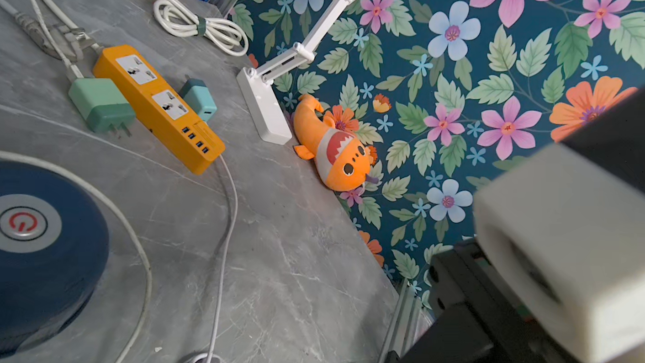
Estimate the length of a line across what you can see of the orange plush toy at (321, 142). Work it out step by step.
True span: about 19.6 cm
Opposite edges: (294, 114), (362, 183)
Span in the image = sqrt((362 - 294)^2 + (183 - 114)^2) = 97 px
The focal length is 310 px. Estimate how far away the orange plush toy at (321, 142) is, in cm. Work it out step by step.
Depth = focal length * true span / span in the image = 310 * 19.6 / 97 = 62.6 cm
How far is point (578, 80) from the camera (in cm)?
51.6
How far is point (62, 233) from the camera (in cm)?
15.9
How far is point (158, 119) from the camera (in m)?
0.361
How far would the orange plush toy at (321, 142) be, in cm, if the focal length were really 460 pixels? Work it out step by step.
Depth = focal length * true span / span in the image = 460 * 19.6 / 97 = 92.9 cm
